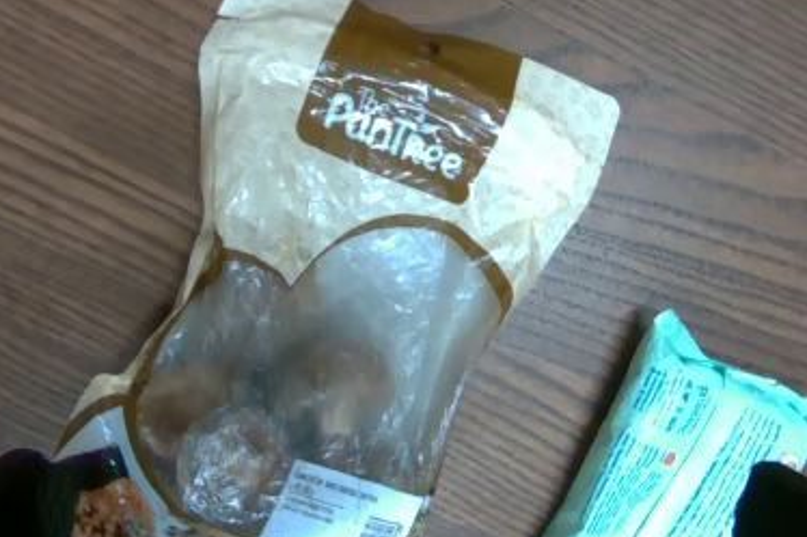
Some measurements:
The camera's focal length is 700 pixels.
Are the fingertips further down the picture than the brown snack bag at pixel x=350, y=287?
Yes.
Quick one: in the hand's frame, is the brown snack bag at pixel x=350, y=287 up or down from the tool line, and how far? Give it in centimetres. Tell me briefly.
You'd move 4.9 cm down.
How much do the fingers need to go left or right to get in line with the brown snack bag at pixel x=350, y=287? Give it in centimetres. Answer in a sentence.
The horizontal offset in the image from the tool tip to the brown snack bag at pixel x=350, y=287 is 1.6 cm to the left.
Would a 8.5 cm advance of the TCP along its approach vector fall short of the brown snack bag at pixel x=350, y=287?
yes
